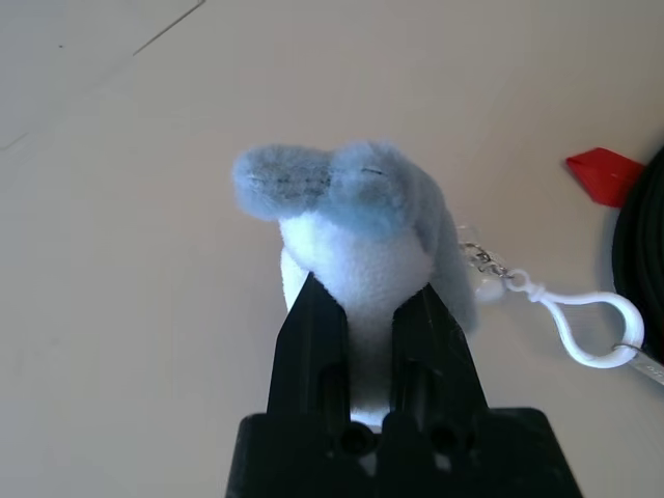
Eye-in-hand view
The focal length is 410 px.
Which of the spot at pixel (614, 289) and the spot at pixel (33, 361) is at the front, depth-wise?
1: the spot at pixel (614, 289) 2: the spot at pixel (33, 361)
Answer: 1: the spot at pixel (614, 289)
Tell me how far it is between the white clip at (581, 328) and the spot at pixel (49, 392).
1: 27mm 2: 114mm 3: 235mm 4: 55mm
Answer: 3: 235mm
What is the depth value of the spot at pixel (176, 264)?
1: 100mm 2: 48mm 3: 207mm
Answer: 3: 207mm
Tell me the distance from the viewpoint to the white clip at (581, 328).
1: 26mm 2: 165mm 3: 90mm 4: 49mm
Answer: 2: 165mm
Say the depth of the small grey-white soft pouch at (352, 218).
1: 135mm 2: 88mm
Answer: 2: 88mm
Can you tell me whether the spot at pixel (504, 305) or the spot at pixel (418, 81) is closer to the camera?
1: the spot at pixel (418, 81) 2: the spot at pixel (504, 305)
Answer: 2: the spot at pixel (504, 305)
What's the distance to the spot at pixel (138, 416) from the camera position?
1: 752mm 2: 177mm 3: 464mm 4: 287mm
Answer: 2: 177mm
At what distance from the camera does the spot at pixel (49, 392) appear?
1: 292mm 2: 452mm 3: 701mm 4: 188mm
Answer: 4: 188mm
